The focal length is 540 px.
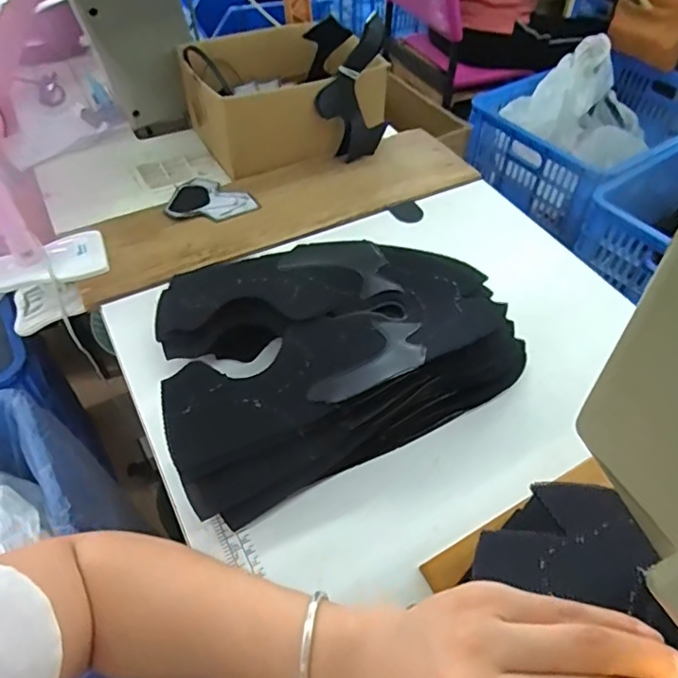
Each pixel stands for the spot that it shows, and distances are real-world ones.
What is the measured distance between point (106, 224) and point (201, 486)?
453 millimetres

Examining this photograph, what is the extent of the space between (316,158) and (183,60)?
0.25m

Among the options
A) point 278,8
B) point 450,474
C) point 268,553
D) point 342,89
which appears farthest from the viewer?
point 278,8

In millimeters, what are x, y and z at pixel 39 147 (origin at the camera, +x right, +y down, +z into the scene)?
(-486, -311, 884)

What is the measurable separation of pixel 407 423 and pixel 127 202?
560 mm

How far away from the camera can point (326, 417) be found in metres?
0.46

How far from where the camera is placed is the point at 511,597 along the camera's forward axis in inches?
9.12

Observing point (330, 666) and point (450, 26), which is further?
point (450, 26)

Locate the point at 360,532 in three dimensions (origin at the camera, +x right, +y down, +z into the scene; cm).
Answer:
(1.8, 16.7, 46.9)

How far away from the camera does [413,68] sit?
1929mm

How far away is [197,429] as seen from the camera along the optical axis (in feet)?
1.53

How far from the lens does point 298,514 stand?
471 millimetres

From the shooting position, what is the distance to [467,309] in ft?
1.68

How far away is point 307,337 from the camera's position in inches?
19.56

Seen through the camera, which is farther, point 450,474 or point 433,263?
point 433,263

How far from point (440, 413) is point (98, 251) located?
1.546ft

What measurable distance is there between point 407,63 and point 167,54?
51.69 inches

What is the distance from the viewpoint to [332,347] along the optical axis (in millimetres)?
488

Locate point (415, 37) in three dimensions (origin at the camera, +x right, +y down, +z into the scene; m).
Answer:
(0.287, -1.137, 2.053)

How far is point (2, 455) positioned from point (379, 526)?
2.249ft

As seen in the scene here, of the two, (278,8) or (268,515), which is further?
(278,8)

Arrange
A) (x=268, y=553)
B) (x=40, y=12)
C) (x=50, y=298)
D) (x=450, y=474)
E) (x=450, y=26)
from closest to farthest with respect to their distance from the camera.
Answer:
(x=268, y=553) < (x=450, y=474) < (x=50, y=298) < (x=40, y=12) < (x=450, y=26)

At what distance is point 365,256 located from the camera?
567 mm
